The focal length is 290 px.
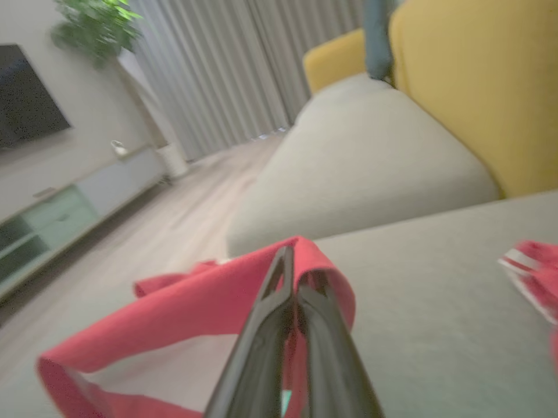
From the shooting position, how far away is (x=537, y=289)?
18.5 cm

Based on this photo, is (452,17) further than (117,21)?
No

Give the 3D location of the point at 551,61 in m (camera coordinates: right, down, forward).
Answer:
(0.339, -0.185, 0.339)

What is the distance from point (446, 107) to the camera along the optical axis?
2.425 ft

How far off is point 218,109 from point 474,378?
158.70 inches

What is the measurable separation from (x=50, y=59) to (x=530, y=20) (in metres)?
3.51

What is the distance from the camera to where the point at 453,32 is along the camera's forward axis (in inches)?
23.67

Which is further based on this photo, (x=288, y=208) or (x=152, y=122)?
(x=152, y=122)

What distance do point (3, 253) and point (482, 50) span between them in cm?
245.3

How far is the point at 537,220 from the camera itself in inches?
10.77

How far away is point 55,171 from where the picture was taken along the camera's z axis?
2485mm

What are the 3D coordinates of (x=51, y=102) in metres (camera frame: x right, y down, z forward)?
(-1.924, -0.901, 2.533)

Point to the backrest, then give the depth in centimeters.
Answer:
(532, 87), 36.9 centimeters

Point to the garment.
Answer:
[200,307]

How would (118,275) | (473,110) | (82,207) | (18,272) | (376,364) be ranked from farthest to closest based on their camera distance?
(82,207)
(18,272)
(118,275)
(473,110)
(376,364)

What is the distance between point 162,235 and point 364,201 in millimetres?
1634

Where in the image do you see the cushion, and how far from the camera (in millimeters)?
(443, 302), 223 millimeters

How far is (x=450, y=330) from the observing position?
0.652 feet

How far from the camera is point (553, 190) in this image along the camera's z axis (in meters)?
0.40

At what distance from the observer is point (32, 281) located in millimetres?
2116
